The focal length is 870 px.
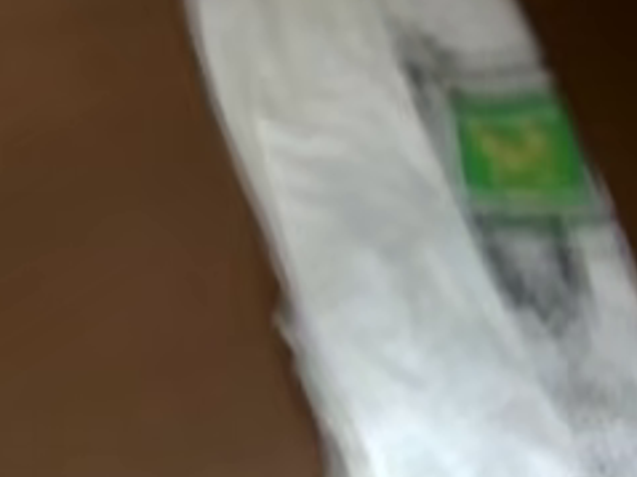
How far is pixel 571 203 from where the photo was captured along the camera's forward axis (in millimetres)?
437

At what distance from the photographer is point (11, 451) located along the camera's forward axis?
32.5 centimetres

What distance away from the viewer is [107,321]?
357 mm

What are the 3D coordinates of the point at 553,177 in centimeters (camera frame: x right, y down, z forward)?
(10.7, -2.9, 44.0)

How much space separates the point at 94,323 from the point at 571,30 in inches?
11.78

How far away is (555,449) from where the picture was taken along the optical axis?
1.266ft

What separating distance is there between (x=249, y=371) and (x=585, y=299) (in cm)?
15.8

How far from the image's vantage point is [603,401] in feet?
1.326

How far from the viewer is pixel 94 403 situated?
1.123 feet

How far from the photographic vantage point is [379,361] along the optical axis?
0.376 meters

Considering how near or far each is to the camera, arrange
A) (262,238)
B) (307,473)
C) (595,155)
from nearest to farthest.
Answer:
(307,473) → (262,238) → (595,155)

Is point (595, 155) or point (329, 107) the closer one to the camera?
point (329, 107)

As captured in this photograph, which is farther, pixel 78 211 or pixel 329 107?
pixel 329 107

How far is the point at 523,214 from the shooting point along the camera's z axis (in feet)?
1.396

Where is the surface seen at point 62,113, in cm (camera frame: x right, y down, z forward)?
(-11.9, -5.8, 38.7)

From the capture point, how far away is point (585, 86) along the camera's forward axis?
0.476 meters

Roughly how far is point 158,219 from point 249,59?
9.1 cm

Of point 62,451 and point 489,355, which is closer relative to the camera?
point 62,451

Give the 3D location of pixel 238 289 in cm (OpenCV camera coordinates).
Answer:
(-3.6, 2.2, 37.9)

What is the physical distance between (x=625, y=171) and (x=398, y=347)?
0.528 feet

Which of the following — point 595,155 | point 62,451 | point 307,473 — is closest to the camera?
point 62,451

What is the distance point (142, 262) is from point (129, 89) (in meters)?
0.088
